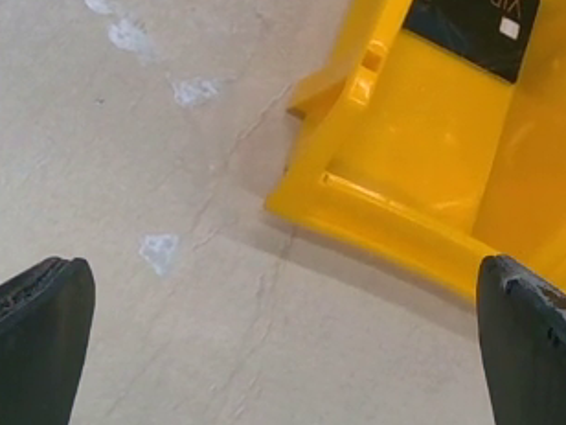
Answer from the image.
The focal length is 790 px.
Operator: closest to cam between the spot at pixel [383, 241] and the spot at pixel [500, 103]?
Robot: The spot at pixel [383, 241].
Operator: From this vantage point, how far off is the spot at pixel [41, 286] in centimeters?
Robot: 12.5 centimeters.
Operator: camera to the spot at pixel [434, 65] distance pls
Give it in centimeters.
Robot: 37.9 centimeters.
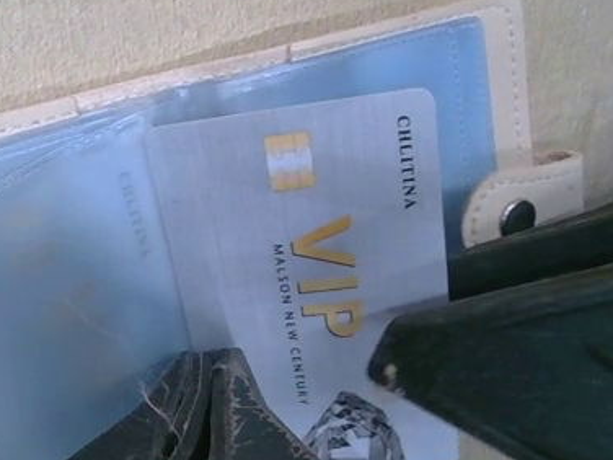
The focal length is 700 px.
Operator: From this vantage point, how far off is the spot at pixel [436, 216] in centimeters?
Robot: 16.1 centimeters.
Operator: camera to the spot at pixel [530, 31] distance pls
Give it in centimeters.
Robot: 17.0 centimeters.
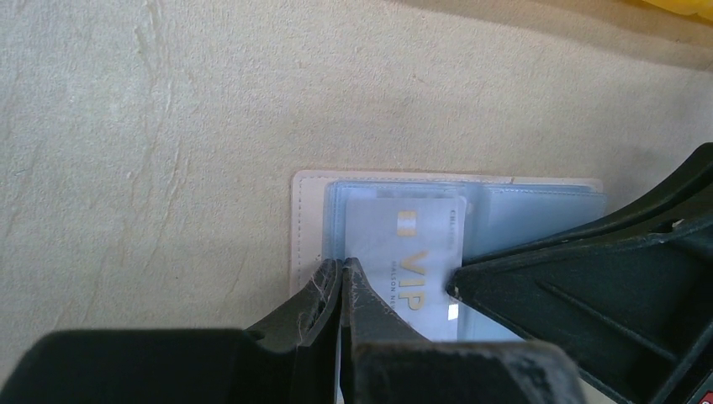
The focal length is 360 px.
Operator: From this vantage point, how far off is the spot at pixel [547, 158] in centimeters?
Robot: 17.8 centimeters.
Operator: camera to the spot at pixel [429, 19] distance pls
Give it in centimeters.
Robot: 14.8 centimeters.
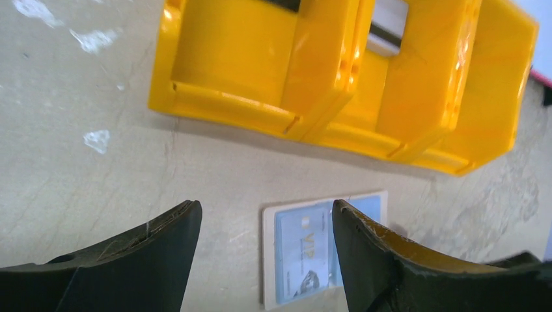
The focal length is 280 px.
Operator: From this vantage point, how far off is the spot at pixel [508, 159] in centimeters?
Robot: 44.8 centimeters.
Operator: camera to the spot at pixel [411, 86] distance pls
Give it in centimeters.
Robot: 27.8 centimeters.
